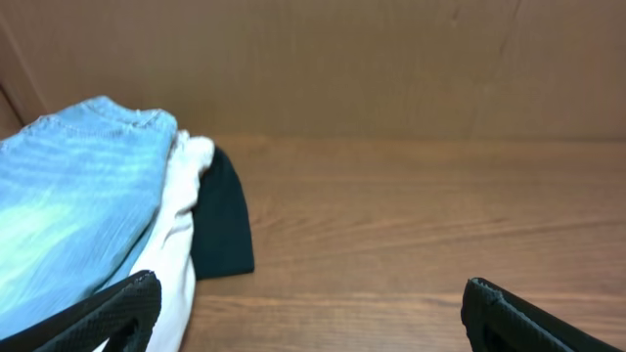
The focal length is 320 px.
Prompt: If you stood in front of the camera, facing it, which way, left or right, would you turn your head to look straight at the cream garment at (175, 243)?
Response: right

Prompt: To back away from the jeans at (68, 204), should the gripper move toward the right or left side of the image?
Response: right

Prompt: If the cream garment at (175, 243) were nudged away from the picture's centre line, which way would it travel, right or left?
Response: left

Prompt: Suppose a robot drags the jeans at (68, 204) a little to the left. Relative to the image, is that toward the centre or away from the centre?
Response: away from the centre

